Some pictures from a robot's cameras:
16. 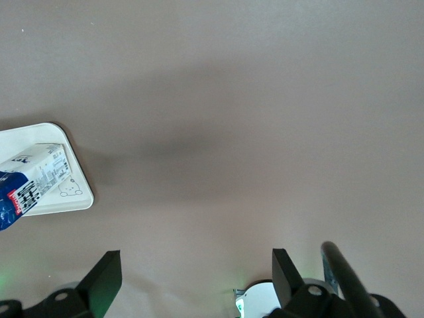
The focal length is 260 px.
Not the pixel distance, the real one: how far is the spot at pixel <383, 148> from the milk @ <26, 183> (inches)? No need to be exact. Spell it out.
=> twenty-six inches
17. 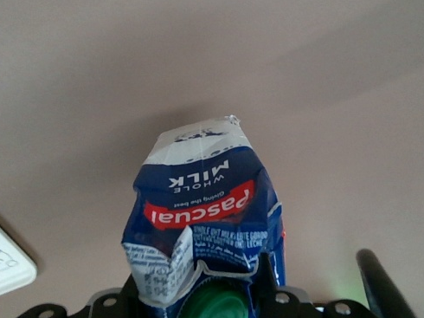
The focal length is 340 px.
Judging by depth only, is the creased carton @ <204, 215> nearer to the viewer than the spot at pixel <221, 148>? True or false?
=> true
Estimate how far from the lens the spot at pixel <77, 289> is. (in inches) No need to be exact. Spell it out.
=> twenty-four inches
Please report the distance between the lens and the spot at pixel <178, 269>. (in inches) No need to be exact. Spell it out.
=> five inches
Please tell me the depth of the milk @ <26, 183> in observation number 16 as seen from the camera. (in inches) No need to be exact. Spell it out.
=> eighteen inches
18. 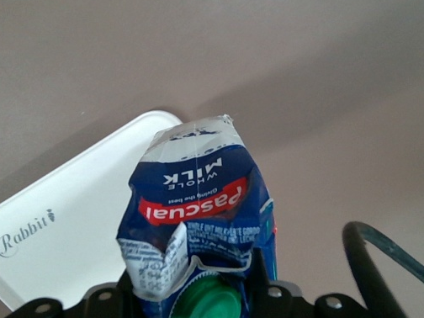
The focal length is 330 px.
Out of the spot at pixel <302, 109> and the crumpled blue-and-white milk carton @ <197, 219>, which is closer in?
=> the crumpled blue-and-white milk carton @ <197, 219>
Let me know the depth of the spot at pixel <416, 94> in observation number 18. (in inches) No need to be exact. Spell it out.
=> fifteen inches
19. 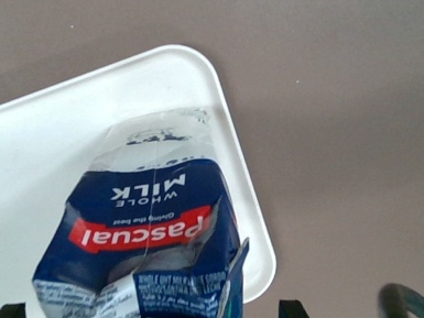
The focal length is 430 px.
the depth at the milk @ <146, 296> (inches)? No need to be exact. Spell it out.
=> five inches
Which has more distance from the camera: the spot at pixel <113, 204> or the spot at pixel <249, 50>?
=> the spot at pixel <249, 50>
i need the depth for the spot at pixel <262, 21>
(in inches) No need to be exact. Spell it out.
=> twelve inches
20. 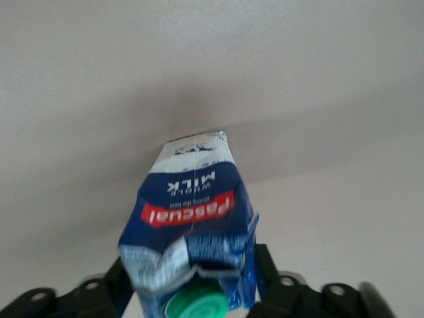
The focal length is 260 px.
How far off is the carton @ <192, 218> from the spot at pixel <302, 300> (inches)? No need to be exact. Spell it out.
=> three inches
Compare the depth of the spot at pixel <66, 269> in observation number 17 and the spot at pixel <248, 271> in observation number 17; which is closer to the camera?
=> the spot at pixel <248, 271> in observation number 17
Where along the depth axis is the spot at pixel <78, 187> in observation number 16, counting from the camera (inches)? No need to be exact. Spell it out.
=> twenty-three inches
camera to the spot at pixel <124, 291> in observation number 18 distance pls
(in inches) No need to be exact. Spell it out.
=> five inches
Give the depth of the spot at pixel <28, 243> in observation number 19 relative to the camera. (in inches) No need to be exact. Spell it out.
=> thirteen inches
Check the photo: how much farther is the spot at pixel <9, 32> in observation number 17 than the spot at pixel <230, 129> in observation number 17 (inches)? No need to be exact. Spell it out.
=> seven inches
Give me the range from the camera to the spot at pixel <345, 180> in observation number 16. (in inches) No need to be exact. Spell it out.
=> twenty-one inches
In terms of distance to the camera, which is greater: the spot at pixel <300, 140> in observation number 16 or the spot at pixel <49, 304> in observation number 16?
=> the spot at pixel <300, 140> in observation number 16
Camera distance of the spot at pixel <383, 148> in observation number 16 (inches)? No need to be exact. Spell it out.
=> nineteen inches
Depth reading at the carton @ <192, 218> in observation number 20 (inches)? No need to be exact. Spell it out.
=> six inches
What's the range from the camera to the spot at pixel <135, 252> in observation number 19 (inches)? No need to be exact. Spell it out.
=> six inches
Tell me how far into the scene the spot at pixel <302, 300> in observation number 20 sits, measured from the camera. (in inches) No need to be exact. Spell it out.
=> four inches
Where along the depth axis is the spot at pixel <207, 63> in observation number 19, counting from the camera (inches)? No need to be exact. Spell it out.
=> twelve inches
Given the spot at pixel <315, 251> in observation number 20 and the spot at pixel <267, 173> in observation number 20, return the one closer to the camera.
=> the spot at pixel <267, 173> in observation number 20
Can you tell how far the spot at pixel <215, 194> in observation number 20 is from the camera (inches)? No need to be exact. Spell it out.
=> seven inches
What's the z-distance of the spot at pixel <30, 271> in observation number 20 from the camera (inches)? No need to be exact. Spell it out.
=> fourteen inches
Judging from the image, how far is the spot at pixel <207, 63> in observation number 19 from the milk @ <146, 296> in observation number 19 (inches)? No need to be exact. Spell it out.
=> eight inches
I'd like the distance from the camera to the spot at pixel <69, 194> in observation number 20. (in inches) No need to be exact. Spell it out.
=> thirteen inches
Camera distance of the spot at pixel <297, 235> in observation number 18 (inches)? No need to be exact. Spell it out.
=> seventeen inches
